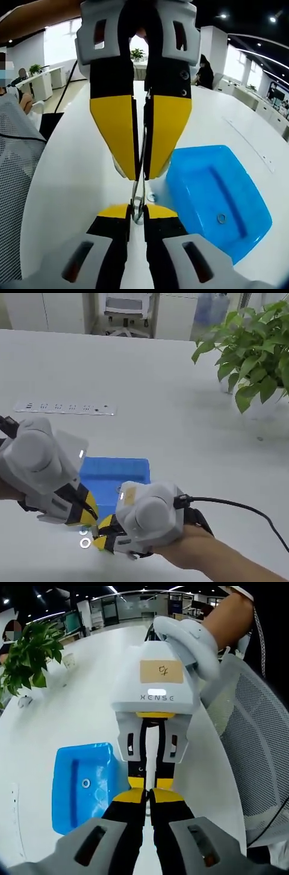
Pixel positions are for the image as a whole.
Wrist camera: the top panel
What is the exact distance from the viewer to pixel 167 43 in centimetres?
5.4

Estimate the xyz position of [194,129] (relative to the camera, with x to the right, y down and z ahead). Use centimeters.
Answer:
(13.7, -4.0, 32.7)

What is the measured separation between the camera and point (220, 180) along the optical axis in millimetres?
195

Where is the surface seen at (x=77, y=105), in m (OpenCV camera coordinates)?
(-0.232, -0.137, 0.385)

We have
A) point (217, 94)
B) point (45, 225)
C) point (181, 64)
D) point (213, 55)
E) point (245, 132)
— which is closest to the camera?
point (181, 64)

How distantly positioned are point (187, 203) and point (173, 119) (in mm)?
107

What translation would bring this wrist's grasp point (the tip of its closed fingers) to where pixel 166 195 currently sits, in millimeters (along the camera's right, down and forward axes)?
(34, 10, 51)

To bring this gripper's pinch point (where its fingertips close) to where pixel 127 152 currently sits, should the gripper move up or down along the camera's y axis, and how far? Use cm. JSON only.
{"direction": "up", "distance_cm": 6.0}

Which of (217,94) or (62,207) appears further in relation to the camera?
(217,94)

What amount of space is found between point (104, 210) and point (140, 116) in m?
0.299

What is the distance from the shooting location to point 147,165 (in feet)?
0.233

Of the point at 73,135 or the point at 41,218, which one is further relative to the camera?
the point at 73,135

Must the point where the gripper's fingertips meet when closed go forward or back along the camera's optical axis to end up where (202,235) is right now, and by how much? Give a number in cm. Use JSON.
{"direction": "back", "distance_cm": 3.3}

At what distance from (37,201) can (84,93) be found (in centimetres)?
49.7

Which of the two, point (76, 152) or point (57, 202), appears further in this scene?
point (76, 152)

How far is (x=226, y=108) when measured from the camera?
1.788 ft

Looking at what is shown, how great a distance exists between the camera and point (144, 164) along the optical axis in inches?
2.86

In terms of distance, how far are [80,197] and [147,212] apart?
0.389 feet

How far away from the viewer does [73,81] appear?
3.542 m

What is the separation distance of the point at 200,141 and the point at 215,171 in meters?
0.098

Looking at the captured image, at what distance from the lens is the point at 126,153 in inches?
2.56

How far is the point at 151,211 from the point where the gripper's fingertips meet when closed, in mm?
41

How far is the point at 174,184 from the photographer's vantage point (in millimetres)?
161

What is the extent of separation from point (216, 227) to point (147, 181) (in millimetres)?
131

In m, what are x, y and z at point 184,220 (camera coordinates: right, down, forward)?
(0.050, 0.094, 0.132)

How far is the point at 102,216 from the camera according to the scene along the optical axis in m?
0.076

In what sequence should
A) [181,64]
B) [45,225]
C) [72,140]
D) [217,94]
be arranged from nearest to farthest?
[181,64] → [45,225] → [72,140] → [217,94]
